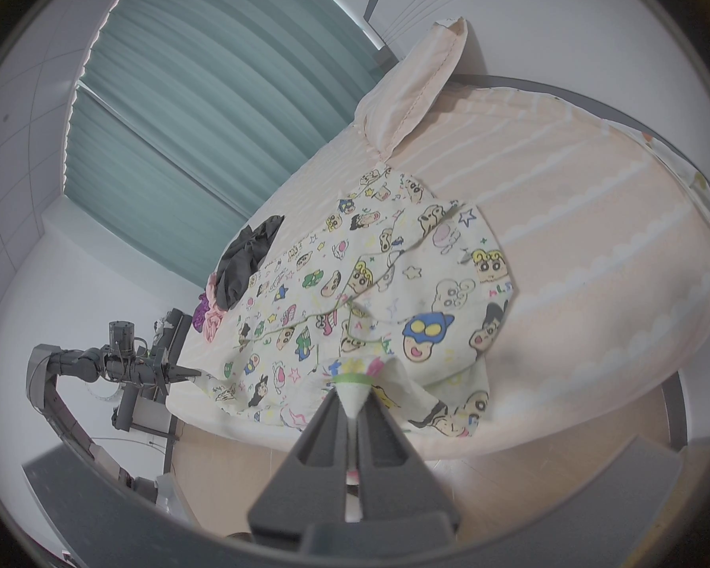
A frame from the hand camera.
Of the spot at [212, 161] and the spot at [400, 164], the one with the larger depth is the spot at [212, 161].
The spot at [202, 118] appears at a camera distance of 105.4 centimeters.
As far as I can tell, the spot at [209, 408] is 43.6 centimeters from the camera.
Measured from the camera, the spot at [304, 204] is 69.5 centimeters away.
Measured from the camera, the closer of the spot at [382, 348] and the spot at [226, 164] is the spot at [382, 348].
The segment joining the spot at [304, 204] and the spot at [400, 164] has a length of 39.9 centimeters.
The spot at [382, 348] and the spot at [209, 408] are 55.7 centimeters apart.
